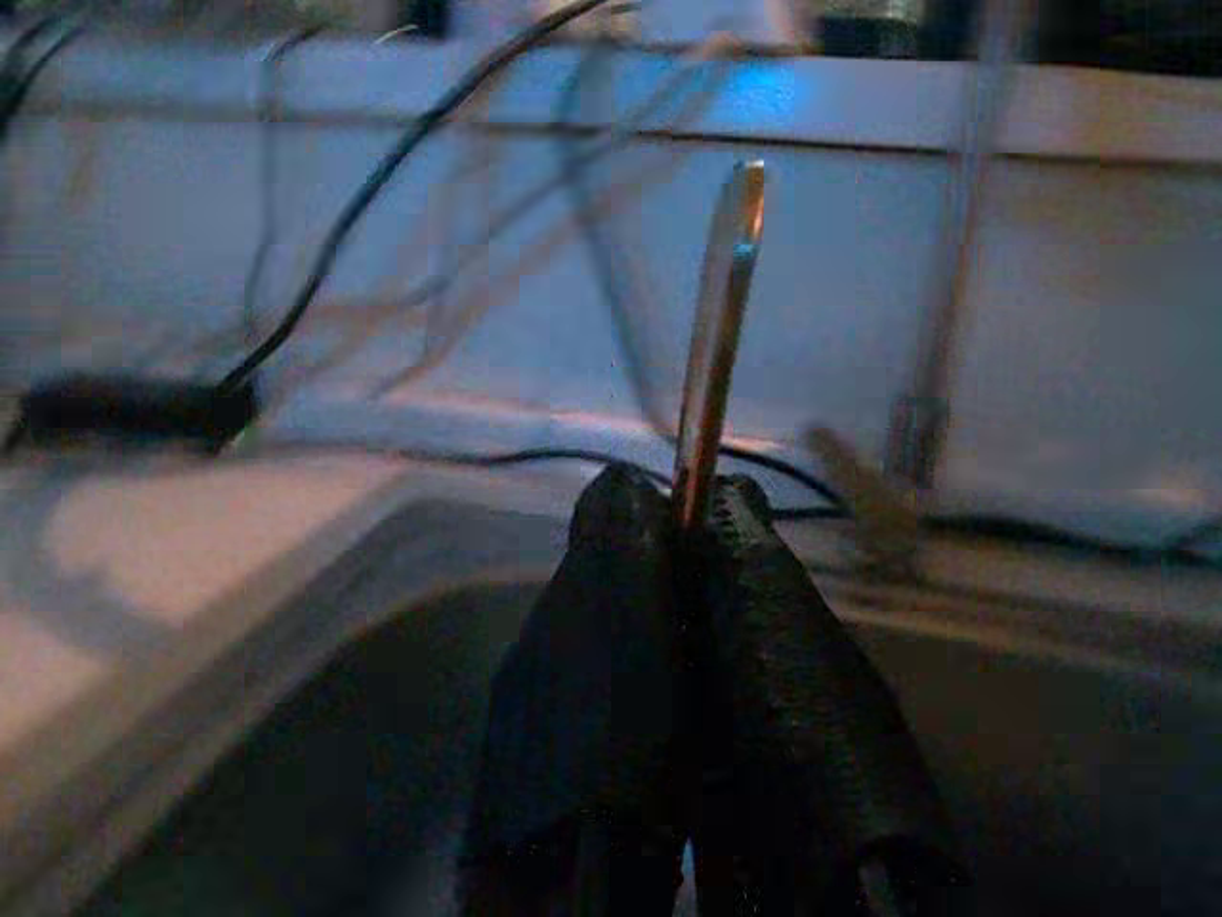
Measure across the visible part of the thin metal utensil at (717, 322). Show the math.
Physical size ≈ 3.9 cm
Opposite edges: (677, 527), (749, 163)
Size in pixels = √((749 - 677)² + (527 - 163)²) = 371 px
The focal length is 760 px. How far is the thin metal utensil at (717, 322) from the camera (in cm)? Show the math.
Distance from the camera = focal length × physical size / size in pixels = 760 × 3.9 / 371 = 8.0 cm
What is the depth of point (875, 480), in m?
0.340
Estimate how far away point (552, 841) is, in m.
0.057
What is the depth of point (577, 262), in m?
0.416
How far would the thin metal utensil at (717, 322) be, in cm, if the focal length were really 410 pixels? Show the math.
Distance from the camera = focal length × physical size / size in pixels = 410 × 3.9 / 371 = 4.3 cm
